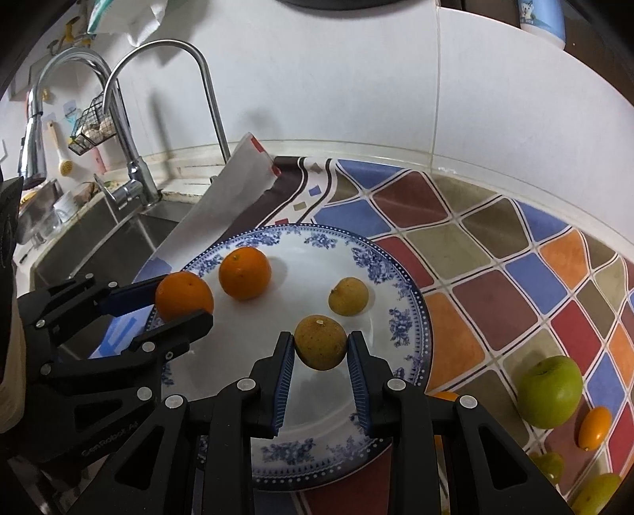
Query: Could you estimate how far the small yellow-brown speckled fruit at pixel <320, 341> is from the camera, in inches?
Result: ~4 inches
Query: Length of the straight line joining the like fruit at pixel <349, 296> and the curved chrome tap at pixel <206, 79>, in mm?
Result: ~258 millimeters
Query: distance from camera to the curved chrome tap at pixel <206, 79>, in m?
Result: ~0.18 meters
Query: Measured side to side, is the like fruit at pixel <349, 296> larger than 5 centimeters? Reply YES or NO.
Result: NO
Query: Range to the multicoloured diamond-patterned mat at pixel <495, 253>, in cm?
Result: ~21 centimeters
